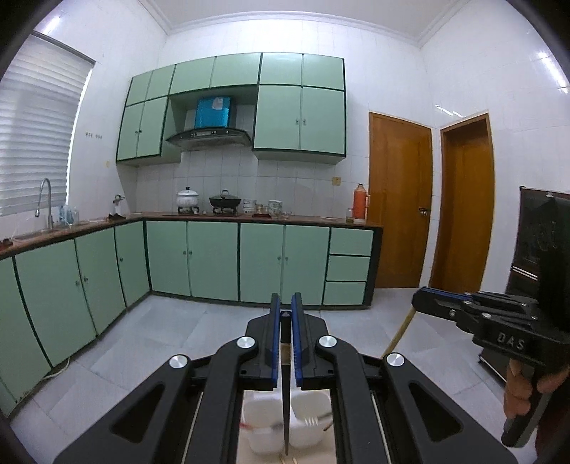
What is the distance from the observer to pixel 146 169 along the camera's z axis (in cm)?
211.2

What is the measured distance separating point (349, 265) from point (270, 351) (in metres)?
1.777

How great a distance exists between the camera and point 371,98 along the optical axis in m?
1.941

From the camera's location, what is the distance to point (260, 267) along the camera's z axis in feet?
5.825

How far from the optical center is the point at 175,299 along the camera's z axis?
182.1cm

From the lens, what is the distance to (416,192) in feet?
7.037

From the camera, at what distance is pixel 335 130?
1.630 metres

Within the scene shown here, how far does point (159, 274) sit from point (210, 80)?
73.97 inches

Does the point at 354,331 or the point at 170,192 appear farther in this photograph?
the point at 170,192

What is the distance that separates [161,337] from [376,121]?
9.296ft

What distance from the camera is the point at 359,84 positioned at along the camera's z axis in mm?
1907

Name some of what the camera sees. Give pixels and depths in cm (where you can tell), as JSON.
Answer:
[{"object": "white fork", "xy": [312, 421], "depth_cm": 25.4}, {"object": "dark cabinet", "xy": [534, 250]}, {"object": "black chopstick", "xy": [286, 393]}, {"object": "white two-compartment holder", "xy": [265, 443]}]

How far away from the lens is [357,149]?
2.071m

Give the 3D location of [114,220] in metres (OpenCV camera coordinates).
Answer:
(-1.359, -0.177, 1.349)

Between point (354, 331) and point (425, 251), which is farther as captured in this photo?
point (425, 251)

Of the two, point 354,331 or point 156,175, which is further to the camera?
point 156,175

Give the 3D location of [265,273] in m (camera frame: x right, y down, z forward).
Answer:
(-0.158, 0.258, 1.787)

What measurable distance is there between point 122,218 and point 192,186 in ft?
2.943
